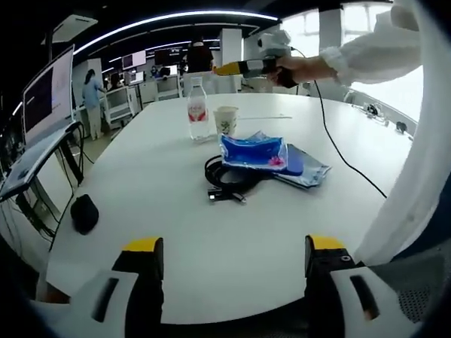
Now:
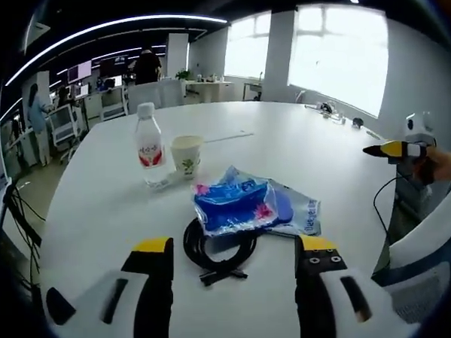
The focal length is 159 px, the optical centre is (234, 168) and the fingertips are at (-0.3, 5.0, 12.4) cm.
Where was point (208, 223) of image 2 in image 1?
[227, 157]
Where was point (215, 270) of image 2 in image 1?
[221, 188]
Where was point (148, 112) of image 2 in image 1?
[198, 83]
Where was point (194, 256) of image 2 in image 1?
[210, 176]
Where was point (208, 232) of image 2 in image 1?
[225, 161]
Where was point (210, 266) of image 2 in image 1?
[219, 184]
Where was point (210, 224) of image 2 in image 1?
[229, 158]
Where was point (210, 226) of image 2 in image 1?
[228, 159]
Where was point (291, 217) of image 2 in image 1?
[301, 173]
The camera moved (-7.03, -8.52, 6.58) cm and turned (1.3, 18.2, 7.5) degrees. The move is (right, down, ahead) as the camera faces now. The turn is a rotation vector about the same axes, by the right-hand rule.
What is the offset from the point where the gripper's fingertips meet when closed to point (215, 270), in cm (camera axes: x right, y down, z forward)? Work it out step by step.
In image 1: (221, 188)
Lens distortion: too large to triangulate
Depth: about 17.3 cm
Right of the camera: about -2.4 cm
Down from the camera: about 13.1 cm
From the fingertips = (right, down, depth) - fingertips = (-2.4, 13.1, 17.3) - (-0.3, 5.0, 12.4) = (-2.1, 8.1, 4.9) cm
Between the fingers? no
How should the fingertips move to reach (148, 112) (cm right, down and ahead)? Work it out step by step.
In image 1: (198, 83)
Lens distortion: too large to triangulate
Depth: about 23.2 cm
Right of the camera: about -14.7 cm
Down from the camera: about -9.7 cm
From the fingertips = (right, down, depth) - fingertips = (-14.7, -9.7, 23.2) - (-0.3, 5.0, 12.4) = (-14.4, -14.7, 10.8) cm
Between the fingers? no
